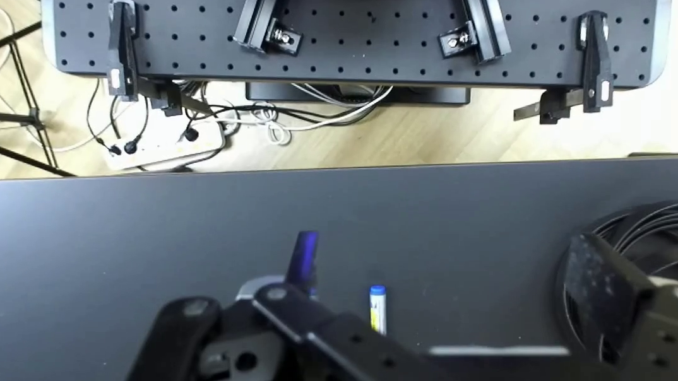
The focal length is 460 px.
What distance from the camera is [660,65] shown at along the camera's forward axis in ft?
1.632

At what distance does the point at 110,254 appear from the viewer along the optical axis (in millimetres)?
553

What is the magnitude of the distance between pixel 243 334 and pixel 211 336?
0.035ft

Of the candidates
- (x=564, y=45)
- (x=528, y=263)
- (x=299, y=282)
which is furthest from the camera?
(x=528, y=263)

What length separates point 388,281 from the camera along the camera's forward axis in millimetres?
541

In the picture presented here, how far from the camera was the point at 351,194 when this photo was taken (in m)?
0.534

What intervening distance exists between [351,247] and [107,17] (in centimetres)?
36.8

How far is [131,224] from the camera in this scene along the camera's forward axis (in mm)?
549

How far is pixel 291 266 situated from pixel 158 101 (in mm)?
511

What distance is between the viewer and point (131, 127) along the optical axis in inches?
57.56

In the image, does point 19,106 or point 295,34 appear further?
point 19,106

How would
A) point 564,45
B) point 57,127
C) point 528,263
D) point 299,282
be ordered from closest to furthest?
point 299,282
point 564,45
point 528,263
point 57,127

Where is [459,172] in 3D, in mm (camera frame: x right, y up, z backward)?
(138, 21, -525)

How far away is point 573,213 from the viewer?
0.524m

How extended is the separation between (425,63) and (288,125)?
0.959 meters

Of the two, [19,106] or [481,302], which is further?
[19,106]

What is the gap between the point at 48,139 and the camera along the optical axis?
1493mm

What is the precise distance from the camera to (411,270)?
539 millimetres

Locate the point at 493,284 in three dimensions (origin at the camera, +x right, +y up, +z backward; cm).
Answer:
(18.2, -11.1, -53.6)

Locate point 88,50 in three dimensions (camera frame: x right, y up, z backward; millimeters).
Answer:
(-273, 153, -523)

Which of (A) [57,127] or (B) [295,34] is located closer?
(B) [295,34]

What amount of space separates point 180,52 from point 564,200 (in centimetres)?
46.2

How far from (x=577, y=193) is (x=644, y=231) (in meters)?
0.078
